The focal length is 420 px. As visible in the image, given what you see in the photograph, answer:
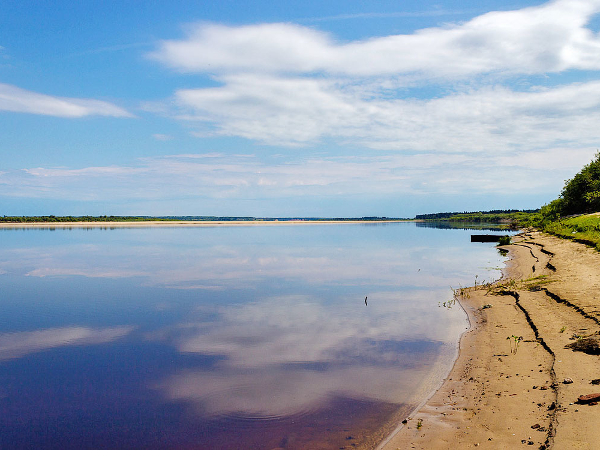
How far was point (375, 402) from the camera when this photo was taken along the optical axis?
9.39m

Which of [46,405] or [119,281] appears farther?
[119,281]

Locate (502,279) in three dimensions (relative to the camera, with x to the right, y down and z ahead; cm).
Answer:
(1222, 329, 2527)

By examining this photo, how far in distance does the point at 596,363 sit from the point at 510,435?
392 centimetres

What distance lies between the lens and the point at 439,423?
8.14 meters

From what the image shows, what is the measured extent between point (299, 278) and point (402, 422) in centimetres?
1975

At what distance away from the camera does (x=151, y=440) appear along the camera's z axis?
8.05m

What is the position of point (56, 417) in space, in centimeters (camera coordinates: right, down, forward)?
(-517, 409, 891)

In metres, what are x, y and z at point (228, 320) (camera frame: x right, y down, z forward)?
(-2.89, 3.86, 16.88)

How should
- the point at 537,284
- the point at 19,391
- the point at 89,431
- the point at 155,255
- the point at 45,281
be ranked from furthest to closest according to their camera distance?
1. the point at 155,255
2. the point at 45,281
3. the point at 537,284
4. the point at 19,391
5. the point at 89,431

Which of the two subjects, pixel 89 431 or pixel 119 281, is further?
pixel 119 281

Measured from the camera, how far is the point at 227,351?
513 inches

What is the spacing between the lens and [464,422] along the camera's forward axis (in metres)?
8.03

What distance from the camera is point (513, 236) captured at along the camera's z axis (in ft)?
221

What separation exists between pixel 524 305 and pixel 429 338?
5.02 m

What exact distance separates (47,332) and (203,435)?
1022 cm

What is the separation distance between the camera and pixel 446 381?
1042 cm

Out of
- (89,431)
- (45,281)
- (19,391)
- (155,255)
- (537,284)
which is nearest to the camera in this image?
(89,431)

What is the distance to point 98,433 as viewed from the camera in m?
8.29

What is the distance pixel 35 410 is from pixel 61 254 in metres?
40.8

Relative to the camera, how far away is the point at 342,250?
1961 inches

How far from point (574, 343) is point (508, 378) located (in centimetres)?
262

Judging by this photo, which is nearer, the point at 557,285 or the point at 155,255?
the point at 557,285
